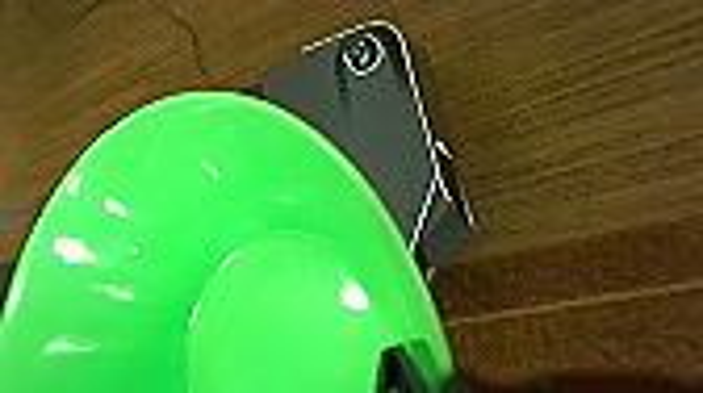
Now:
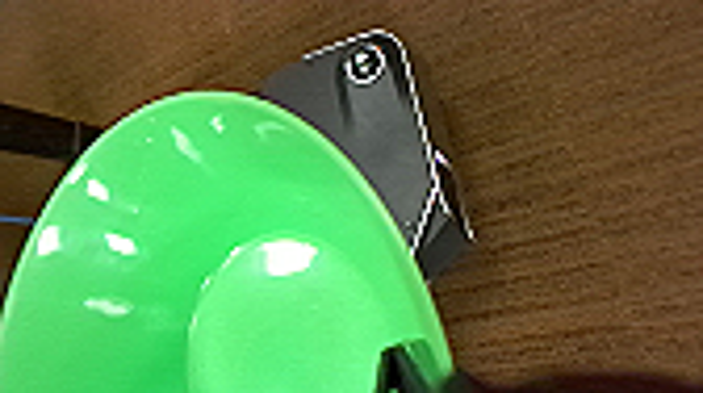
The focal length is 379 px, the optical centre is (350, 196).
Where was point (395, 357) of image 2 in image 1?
on the gripper
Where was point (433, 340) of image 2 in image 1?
on the gripper
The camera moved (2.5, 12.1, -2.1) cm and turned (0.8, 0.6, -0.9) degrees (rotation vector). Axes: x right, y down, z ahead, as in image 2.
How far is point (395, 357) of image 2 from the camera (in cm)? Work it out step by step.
Same point in image 1: it moves with the camera, so can't triangulate
Depth ≈ 12.2 cm
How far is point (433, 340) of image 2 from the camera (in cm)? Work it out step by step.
Same point in image 1: it moves with the camera, so can't triangulate
Depth ≈ 12.7 cm
